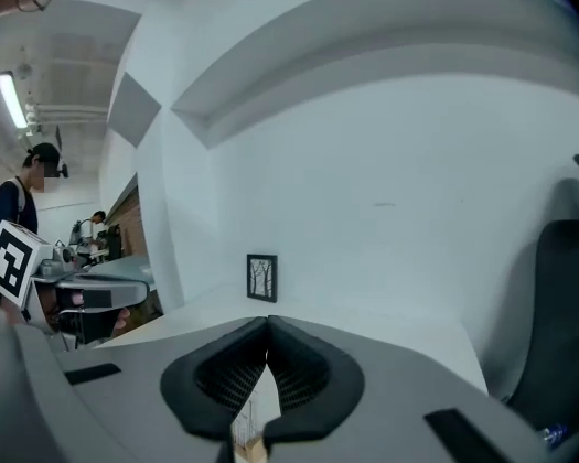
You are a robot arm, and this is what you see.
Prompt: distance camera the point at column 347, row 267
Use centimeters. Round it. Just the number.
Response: 42

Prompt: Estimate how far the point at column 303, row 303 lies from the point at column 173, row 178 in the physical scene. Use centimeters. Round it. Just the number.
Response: 60

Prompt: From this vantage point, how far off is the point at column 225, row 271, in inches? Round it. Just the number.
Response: 26

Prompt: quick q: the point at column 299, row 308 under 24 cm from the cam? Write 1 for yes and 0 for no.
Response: 0

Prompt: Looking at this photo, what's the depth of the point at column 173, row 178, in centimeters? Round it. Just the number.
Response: 48

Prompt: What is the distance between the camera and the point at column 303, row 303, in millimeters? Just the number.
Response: 495

